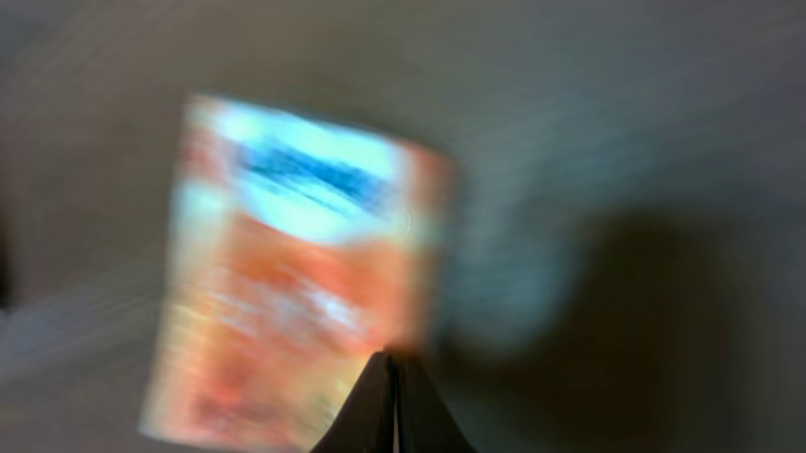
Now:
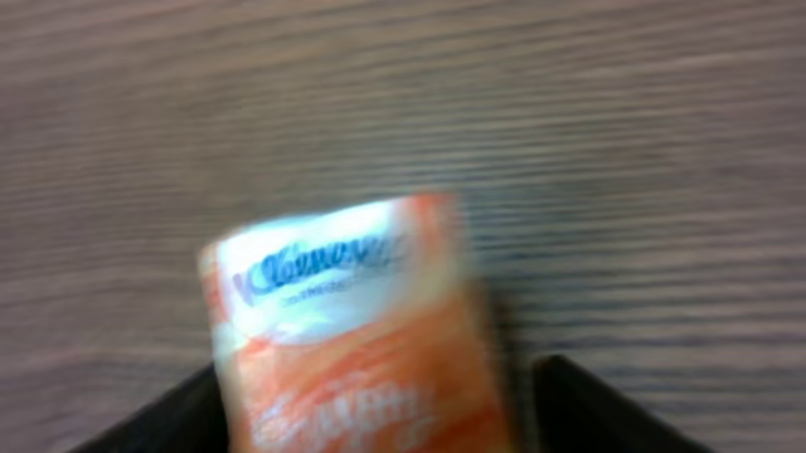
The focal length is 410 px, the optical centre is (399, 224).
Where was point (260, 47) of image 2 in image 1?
[252, 25]
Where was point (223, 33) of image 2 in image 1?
[223, 24]
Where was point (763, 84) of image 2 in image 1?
out of view
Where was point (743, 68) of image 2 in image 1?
out of view
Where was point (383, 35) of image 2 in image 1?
out of view
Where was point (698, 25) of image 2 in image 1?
out of view
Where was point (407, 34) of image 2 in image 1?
out of view
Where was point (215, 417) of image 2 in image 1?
on the gripper
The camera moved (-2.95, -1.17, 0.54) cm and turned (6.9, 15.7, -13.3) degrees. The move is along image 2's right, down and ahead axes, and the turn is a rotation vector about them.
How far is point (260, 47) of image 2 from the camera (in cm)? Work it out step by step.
Same point in image 1: (252, 25)
Lens distortion: small
With the camera's turn undone = (252, 25) rotated by (-6.9, -15.7, 13.3) degrees = (174, 18)
Shift in x = 174 − 260 = -86 px
Pixels from centre = 174 − 399 = -225 px
Depth = (focal length × move right − pixels from centre × move ahead) ÷ shift = (410 × (-2.95) − (-225) × 0.54) ÷ (-86) = (-1209.5 − (-121.5)) ÷ (-86) = -1088 ÷ (-86) = 12.7 cm
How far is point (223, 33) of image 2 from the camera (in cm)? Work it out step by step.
Same point in image 1: (223, 24)
Lens distortion: small
With the camera's turn undone = (223, 24) rotated by (-6.9, -15.7, 13.3) degrees = (140, 6)
Shift in x = 140 − 223 = -83 px
Pixels from centre = 140 − 399 = -259 px
Depth = (focal length × move right − pixels from centre × move ahead) ÷ shift = (410 × (-2.95) − (-259) × 0.54) ÷ (-83) = (-1209.5 − (-139.86)) ÷ (-83) = -1069.64 ÷ (-83) = 12.9 cm
